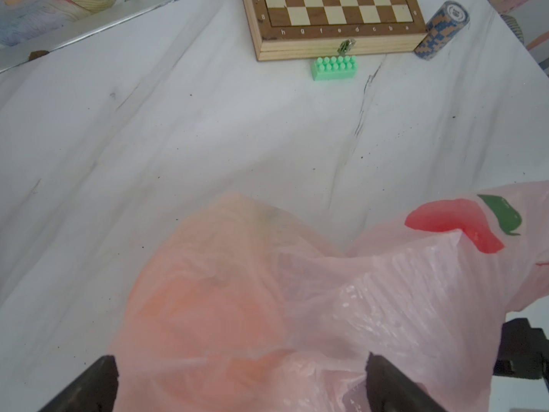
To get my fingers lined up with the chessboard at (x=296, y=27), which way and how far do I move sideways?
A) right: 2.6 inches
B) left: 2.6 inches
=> A) right: 2.6 inches
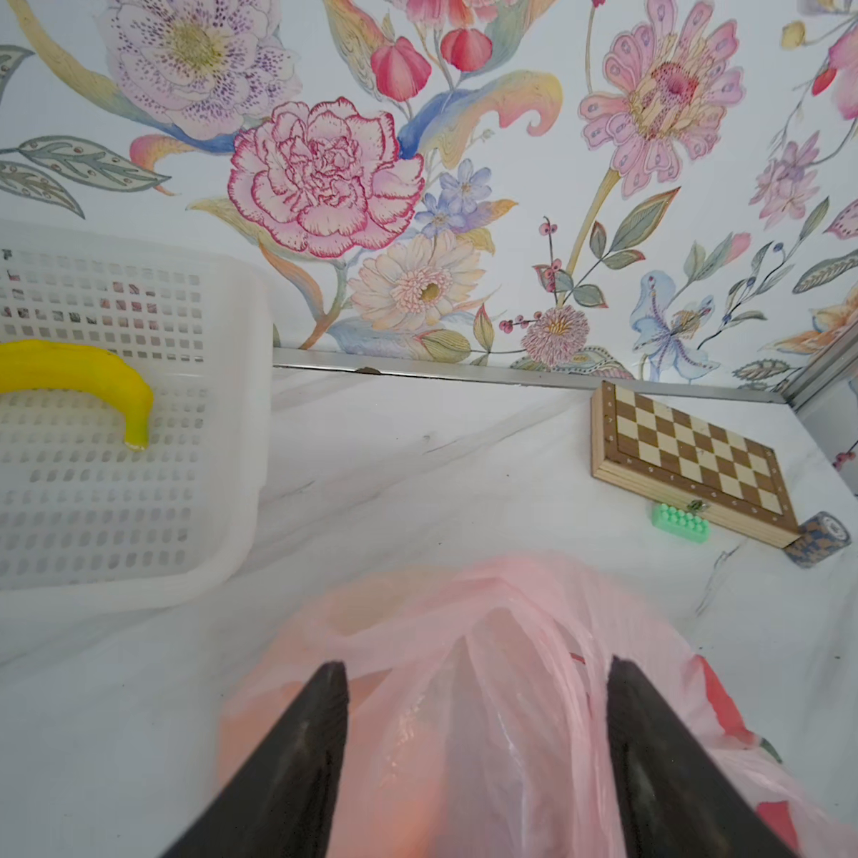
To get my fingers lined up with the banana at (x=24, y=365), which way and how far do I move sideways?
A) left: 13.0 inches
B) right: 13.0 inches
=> A) left: 13.0 inches
